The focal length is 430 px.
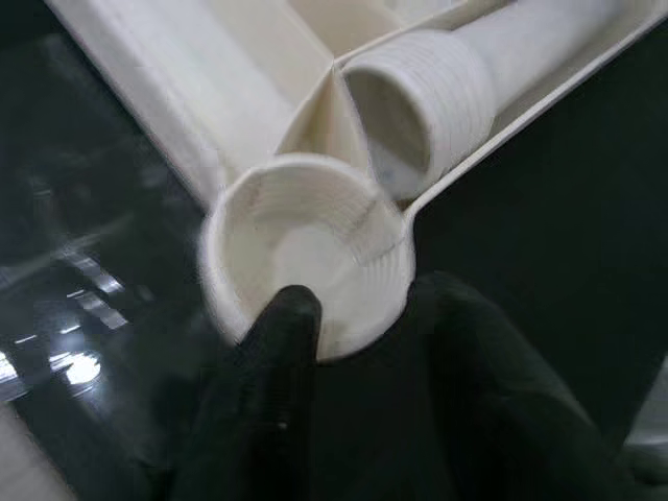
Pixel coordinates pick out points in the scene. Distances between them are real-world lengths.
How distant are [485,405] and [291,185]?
92 mm

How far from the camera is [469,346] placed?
7.0cm

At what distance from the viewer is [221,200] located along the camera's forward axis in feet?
0.393

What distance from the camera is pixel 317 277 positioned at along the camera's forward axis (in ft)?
0.472

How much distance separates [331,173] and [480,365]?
0.271 ft

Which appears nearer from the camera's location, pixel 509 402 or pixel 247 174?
pixel 509 402

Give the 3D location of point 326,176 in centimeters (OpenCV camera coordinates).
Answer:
(-0.4, -2.5, 13.3)

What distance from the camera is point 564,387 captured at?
0.064m

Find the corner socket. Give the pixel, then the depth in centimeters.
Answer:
(302,251), 14.7 centimeters

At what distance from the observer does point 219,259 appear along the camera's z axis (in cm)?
12.0

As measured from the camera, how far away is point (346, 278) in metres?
0.143

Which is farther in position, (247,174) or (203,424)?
(247,174)

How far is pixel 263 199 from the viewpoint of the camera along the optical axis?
13.6cm

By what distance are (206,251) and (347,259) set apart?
0.157ft

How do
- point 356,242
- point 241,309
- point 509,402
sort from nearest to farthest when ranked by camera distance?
point 509,402 → point 241,309 → point 356,242

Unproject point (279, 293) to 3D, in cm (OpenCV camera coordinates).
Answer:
(-1.5, 0.9, 10.8)

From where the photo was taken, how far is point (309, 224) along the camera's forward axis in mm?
148

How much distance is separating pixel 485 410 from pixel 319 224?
0.095 meters
